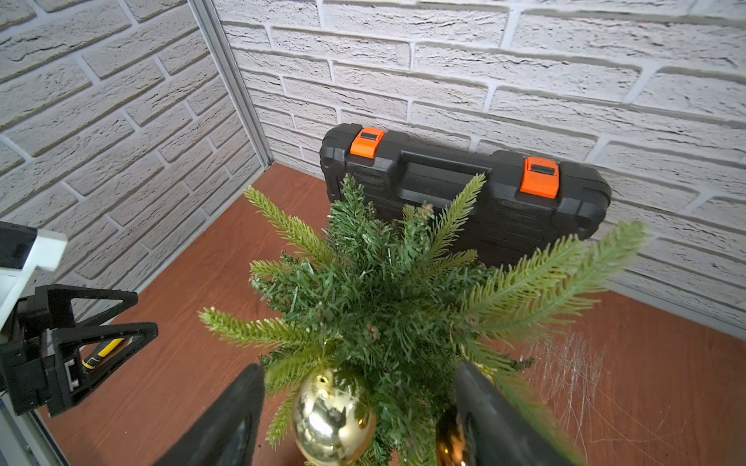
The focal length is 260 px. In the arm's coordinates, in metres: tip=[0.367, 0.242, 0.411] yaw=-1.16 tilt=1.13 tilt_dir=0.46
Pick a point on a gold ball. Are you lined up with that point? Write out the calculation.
Gold ball: pixel (332, 437)
Where the gripper would land, going straight down: (376, 410)
Offset right in the picture: about -0.027 m
Offset up in the picture: about -0.013 m
Picture right, in the arm's axes = (cos(yaw), sin(yaw)) = (cos(-1.16), sin(-1.16)) = (0.399, -0.917)
Picture up, in the arm's axes = (-sin(yaw), cos(yaw)) = (0.917, 0.399)
Move = offset right * picture right + offset up * picture up = -0.027 * (0.399, -0.917) + (-0.013) * (0.917, 0.399) = (-0.023, 0.020) m
New position = tip + move = (0.367, 0.242) + (-0.023, 0.020) = (0.344, 0.262) m
Distance to move = sqrt((-0.023)^2 + 0.020^2) = 0.030 m
Lined up (within 0.02 m)? 0.030 >= 0.02, so no
